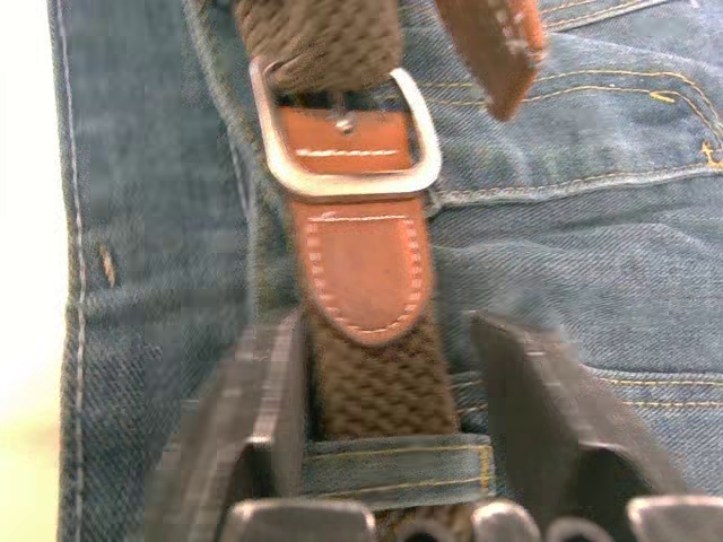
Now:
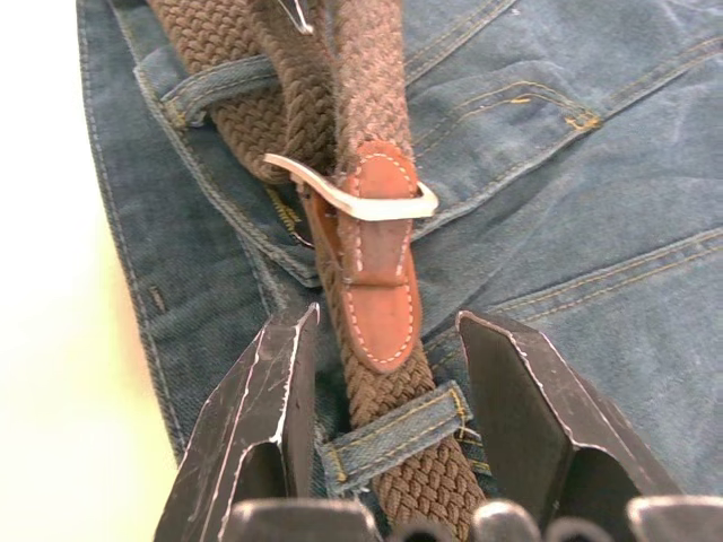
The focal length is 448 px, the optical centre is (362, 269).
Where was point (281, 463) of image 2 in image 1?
on the gripper
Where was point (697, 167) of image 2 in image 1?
out of view
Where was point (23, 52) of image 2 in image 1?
out of view
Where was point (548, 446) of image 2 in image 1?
on the gripper
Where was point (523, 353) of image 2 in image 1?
on the gripper
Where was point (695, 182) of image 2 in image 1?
out of view
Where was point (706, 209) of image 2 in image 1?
out of view
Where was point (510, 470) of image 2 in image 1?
on the gripper
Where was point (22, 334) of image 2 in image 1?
out of view
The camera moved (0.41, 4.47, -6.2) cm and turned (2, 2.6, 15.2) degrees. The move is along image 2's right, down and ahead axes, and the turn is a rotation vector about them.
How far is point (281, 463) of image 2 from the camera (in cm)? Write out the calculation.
In image 1: it moves with the camera, so can't triangulate
Estimated depth ≈ 6.0 cm
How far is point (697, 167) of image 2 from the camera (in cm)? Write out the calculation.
In image 1: out of view, so can't triangulate
Estimated depth ≈ 22.5 cm
